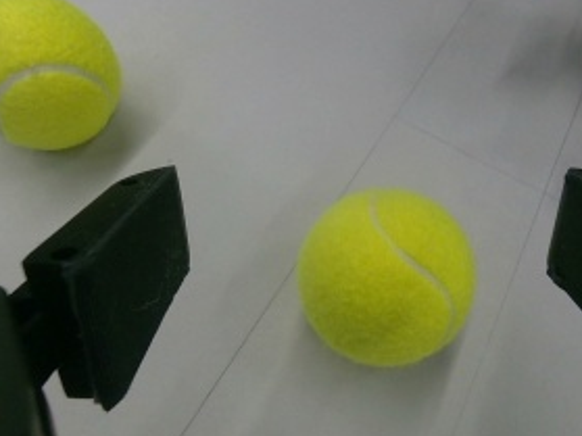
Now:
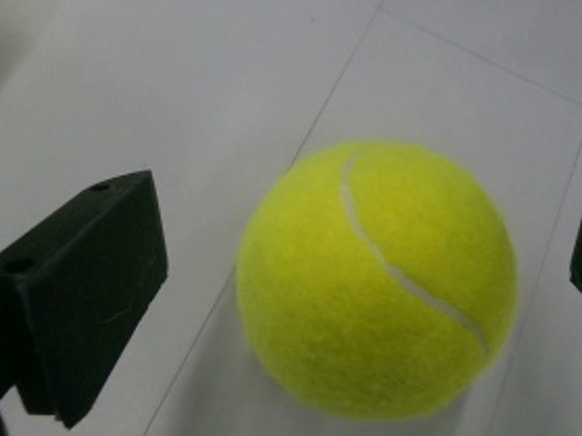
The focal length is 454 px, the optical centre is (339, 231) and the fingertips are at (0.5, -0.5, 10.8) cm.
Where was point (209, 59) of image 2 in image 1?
[277, 142]
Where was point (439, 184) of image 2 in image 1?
[427, 209]
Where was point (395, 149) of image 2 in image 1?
[401, 190]
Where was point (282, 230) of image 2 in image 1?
[333, 228]
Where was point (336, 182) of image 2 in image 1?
[367, 204]
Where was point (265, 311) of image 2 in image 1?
[319, 276]
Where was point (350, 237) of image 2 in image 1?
[374, 231]
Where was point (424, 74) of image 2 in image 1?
[424, 161]
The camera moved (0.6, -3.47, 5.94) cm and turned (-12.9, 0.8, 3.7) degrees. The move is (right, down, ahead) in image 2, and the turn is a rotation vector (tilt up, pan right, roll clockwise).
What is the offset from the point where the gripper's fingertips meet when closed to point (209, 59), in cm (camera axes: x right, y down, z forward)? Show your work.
In image 1: (277, 142)
Lens distortion: small
With the camera's turn undone = (277, 142) rotated by (12.9, -0.8, -3.7) degrees = (256, 34)
Parallax in x = 256 - 209 = 47 px
Pixels from centre = 256 - 339 = -83 px
Depth = (focal length * move right - pixels from centre * move ahead) / parallax = (454 * 0.6 - (-83) * 5.94) / 47 = (272.4 - (-493.02)) / 47 = 765.42 / 47 = 16.3 cm
Right of the camera = (x - centre x) * depth / focal length = (209 - 339) * 16.3 / 454 = -4.7 cm
Down from the camera = (y - centre y) * depth / focal length = (59 - 231) * 16.3 / 454 = -6.2 cm
From the fingertips = (right, down, depth) - fingertips = (-4.7, -6.2, 16.3) - (0.5, -0.5, 10.8) = (-5.2, -5.7, 5.5) cm
Between the fingers? no
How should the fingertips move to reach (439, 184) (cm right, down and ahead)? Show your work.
In image 1: (427, 209)
Lens distortion: small
With the camera's turn undone = (427, 209) rotated by (12.9, -0.8, -3.7) degrees = (419, 98)
Parallax in y = 98 - 184 = -86 px
Pixels from centre = 98 - 231 = -133 px
Depth = (focal length * move down - pixels from centre * move ahead) / parallax = (454 * (-3.47) - (-133) * 5.94) / (-86) = (-1575.38 - (-790.02)) / (-86) = -785.36 / (-86) = 9.1 cm
Right of the camera = (x - centre x) * depth / focal length = (439 - 339) * 9.1 / 454 = 2.0 cm
Down from the camera = (y - centre y) * depth / focal length = (184 - 231) * 9.1 / 454 = -0.9 cm
From the fingertips = (right, down, depth) - fingertips = (2.0, -0.9, 9.1) - (0.5, -0.5, 10.8) = (1.5, -0.4, -1.7) cm
Between the fingers? yes
